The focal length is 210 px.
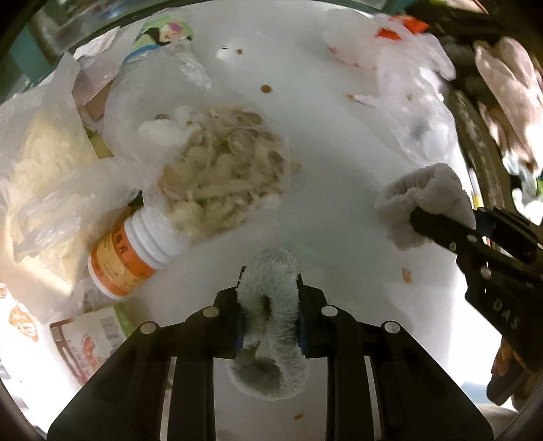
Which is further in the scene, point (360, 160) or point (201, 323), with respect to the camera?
point (360, 160)

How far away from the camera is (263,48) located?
7.32 inches

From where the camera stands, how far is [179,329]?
7.1 cm

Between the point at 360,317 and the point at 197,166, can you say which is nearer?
the point at 197,166

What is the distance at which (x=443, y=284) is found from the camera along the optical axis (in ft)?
0.544

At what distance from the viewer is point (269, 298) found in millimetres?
84

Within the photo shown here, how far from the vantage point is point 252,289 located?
0.085m

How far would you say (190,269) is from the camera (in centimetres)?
13.9

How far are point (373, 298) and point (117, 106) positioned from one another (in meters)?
0.229

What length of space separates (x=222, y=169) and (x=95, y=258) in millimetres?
99

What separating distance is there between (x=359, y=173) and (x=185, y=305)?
0.583 feet

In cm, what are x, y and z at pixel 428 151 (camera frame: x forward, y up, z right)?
(18.0, 7.9, 18.2)

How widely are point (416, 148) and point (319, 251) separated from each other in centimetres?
16.3

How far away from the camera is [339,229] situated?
159 mm

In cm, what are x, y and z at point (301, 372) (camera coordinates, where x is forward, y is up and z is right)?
(7.8, -7.1, 1.5)

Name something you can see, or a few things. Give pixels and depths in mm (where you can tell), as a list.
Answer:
- pale green fluffy sock [271,366]
- orange-labelled pill bottle [125,257]: 99 mm

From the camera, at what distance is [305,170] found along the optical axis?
0.163 meters
